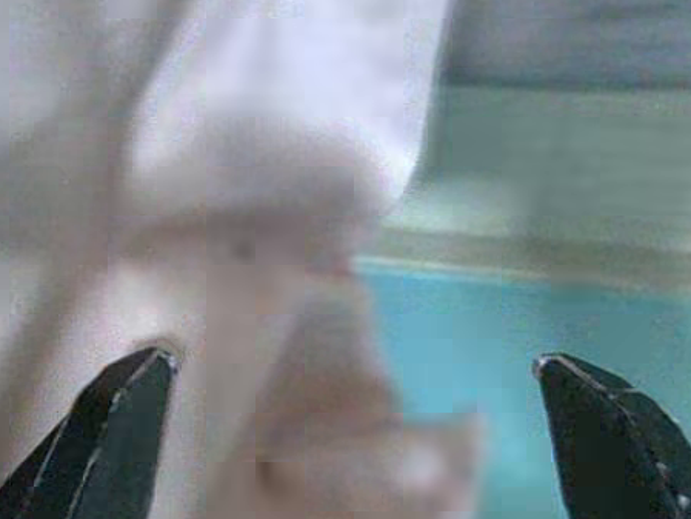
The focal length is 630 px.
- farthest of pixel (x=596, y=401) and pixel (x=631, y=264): pixel (x=631, y=264)
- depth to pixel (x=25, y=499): 70mm
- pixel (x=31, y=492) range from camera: 71mm
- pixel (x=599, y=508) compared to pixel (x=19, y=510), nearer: pixel (x=19, y=510)
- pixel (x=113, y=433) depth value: 81mm
